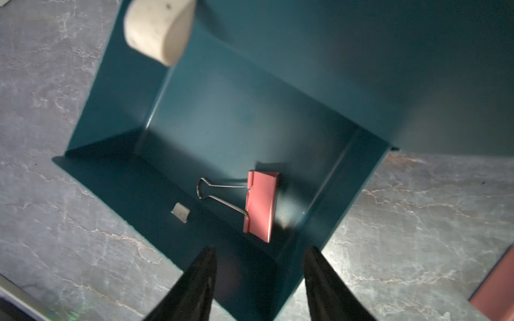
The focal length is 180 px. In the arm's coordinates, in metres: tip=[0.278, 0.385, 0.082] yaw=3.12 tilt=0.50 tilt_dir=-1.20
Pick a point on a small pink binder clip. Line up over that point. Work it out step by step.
Small pink binder clip: pixel (261, 185)
Going straight down, the gripper lands at: (272, 223)
Error right in the image: about -0.010 m
Error up in the image: about 0.028 m
Image right, in the arm's axes = (cos(yaw), sin(yaw)) = (cos(3.12), sin(3.12)) = (-1.000, 0.022)
Image up, in the arm's axes = (-sin(yaw), cos(yaw)) = (-0.022, -1.000)
Move = error right * image right + error up * image up = -0.010 * (-1.000, 0.022) + 0.028 * (-0.022, -1.000) = (0.009, -0.028) m
Target = tip + move = (0.278, 0.385) + (0.009, -0.028) = (0.287, 0.357) m
Length of the move = sqrt(0.009^2 + (-0.028)^2) = 0.029 m
Lined up to begin with (within 0.02 m)? 0.029 >= 0.02, so no
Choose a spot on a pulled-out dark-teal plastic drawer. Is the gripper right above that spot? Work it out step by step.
Pulled-out dark-teal plastic drawer: pixel (209, 118)
Going straight down, the gripper lands at: (272, 223)
Error right in the image: about -0.064 m
Error up in the image: about 0.084 m
Image right, in the arm's axes = (cos(yaw), sin(yaw)) = (cos(3.12), sin(3.12)) = (-1.000, 0.022)
Image up, in the arm's axes = (-sin(yaw), cos(yaw)) = (-0.022, -1.000)
Move = error right * image right + error up * image up = -0.064 * (-1.000, 0.022) + 0.084 * (-0.022, -1.000) = (0.062, -0.085) m
Target = tip + move = (0.278, 0.385) + (0.062, -0.085) = (0.340, 0.300) m
Length of the move = sqrt(0.062^2 + (-0.085)^2) = 0.105 m
Lined up (within 0.02 m)? 0.105 >= 0.02, so no
